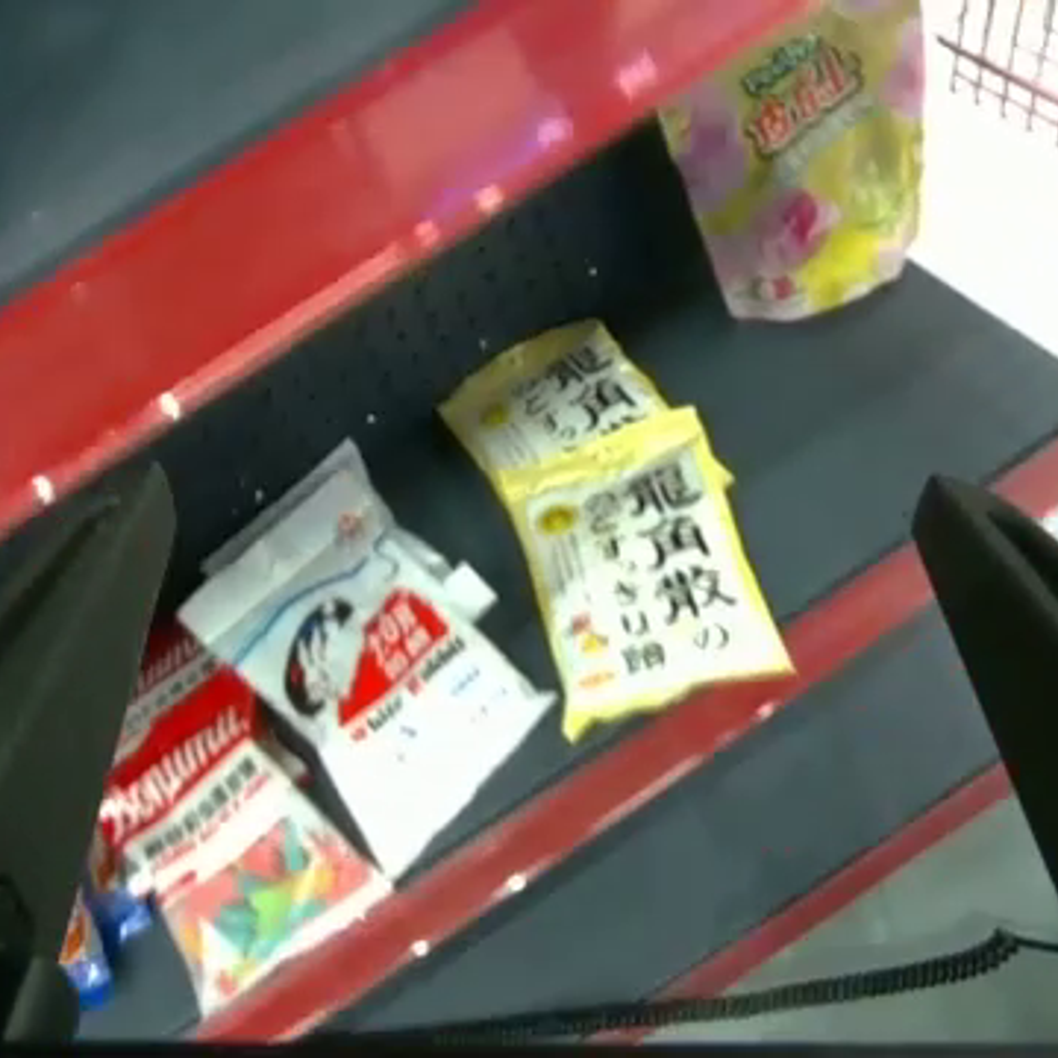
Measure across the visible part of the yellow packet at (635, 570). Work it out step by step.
Real size ≈ 12.1 cm
Endpoints: (542, 600), (738, 538)
Apparent size = √((738 − 542)² + (600 − 538)²) = 206 px
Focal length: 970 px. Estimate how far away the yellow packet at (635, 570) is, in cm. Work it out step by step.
Distance from the camera = focal length × real size ÷ apparent size = 970 × 12.1 ÷ 206 = 57.0 cm
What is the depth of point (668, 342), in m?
0.686
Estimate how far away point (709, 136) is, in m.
0.592
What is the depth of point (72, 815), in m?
0.095
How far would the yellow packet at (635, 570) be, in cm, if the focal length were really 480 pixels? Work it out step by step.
Distance from the camera = focal length × real size ÷ apparent size = 480 × 12.1 ÷ 206 = 28.2 cm
